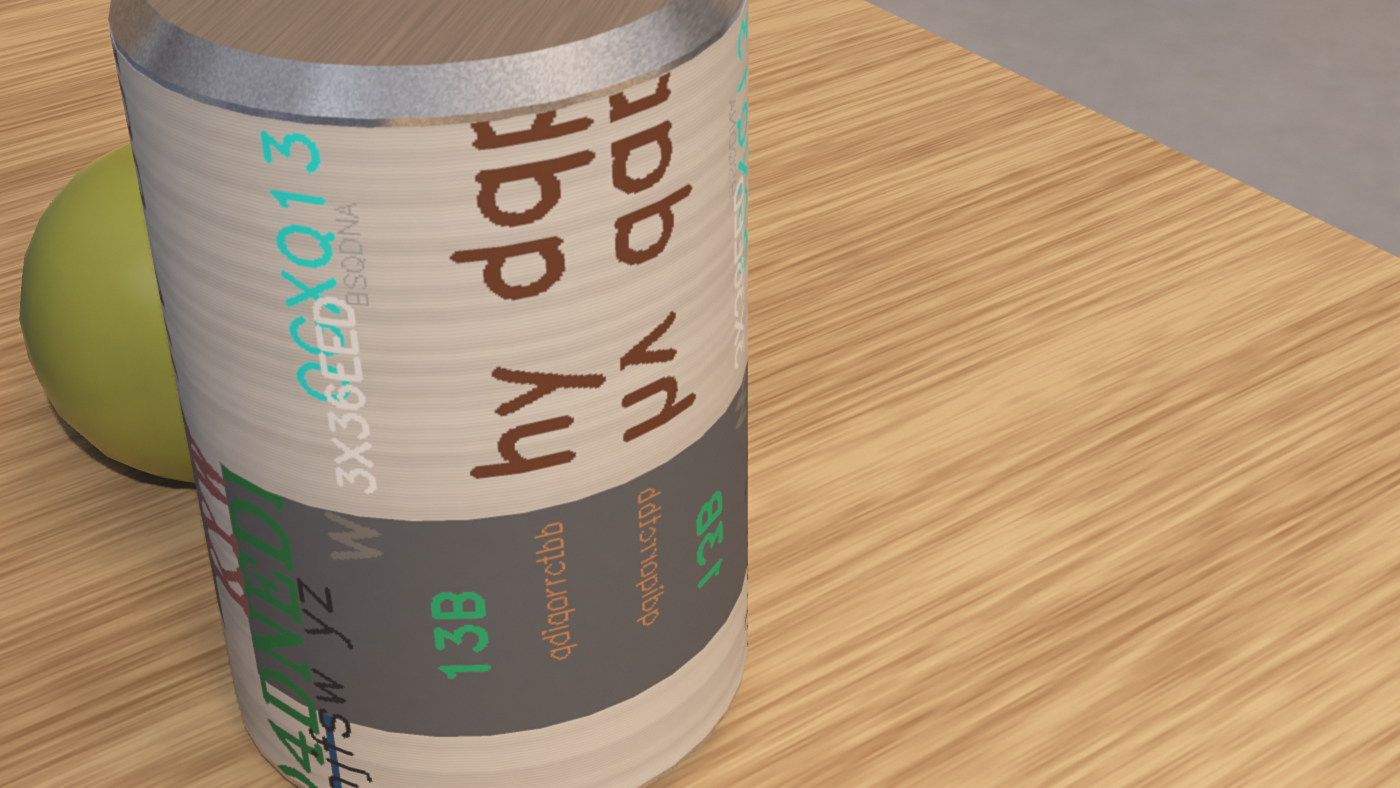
Has the spot at pixel <979, 26> got more than 5 m of space between it and the camera? Yes or no?
no
how far away is the spot at pixel <297, 624> from the camera in this shot
A rough figure will do.
Estimated at 0.24 m.
What's the distance from my viewpoint to the spot at pixel <217, 496>? A rough figure will do.
I'd estimate 0.24 m.
Does the spot at pixel <66, 345> lie farther from the camera than the spot at pixel <632, 22>? Yes or no?
yes
How far is the spot at pixel <1199, 184> from where the picture was taken? A rough figure will do.
The depth is 0.41 m.
If I'm looking through this camera, how far away is the spot at pixel <333, 227>? A rough figure will do.
Estimated at 0.21 m.
I'm wondering how far the spot at pixel <66, 345> is from the spot at pixel <979, 26>. A rough figure will do.
About 1.94 m apart.
If I drew a straight line from the spot at pixel <333, 227> to the spot at pixel <632, 22>, how long would it be? A rough figure will do.
Best guess: 0.04 m.
